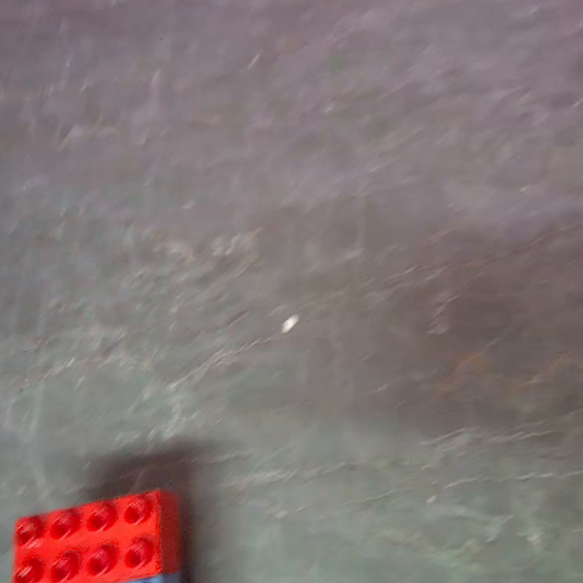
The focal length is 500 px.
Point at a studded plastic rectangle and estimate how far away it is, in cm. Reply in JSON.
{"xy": [109, 542], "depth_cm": 20.7}
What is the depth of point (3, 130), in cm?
32.8
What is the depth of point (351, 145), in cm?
29.8
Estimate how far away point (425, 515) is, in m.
0.233
